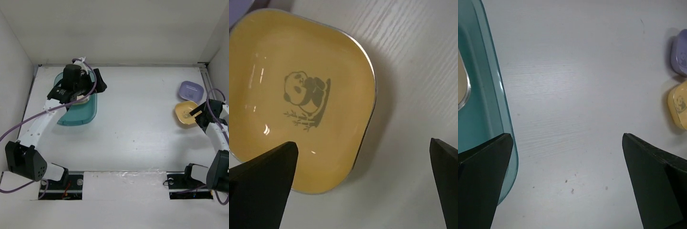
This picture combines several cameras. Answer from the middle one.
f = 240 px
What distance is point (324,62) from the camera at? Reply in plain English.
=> Looks like 0.217 m.
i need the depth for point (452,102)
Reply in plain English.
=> I'd say 0.186 m.
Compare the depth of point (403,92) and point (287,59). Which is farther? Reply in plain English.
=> It would be point (287,59).
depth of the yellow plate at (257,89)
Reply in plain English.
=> Close to 0.242 m.
